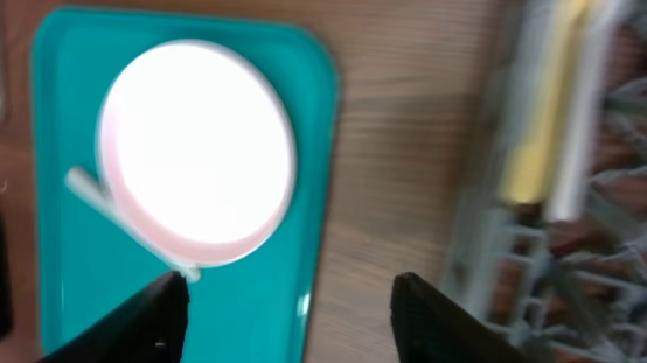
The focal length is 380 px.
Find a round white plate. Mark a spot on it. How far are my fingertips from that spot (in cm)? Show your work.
Where the fingertips would meet: at (288, 291), depth ≈ 9.5 cm
Round white plate: at (196, 141), depth ≈ 32.4 cm
Ahead = object depth − fingertip depth = 32.4 − 9.5 = 22.9 cm
Right of the fingertips ≈ -7.8 cm
Down from the fingertips ≈ -4.4 cm
Total distance = √(ahead² + right² + down²) = √(22.9² + (-7.8)² + (-4.4)²) = 24.6 cm
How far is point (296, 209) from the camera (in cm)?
30.6
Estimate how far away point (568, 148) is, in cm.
19.1
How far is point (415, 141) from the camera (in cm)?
27.0
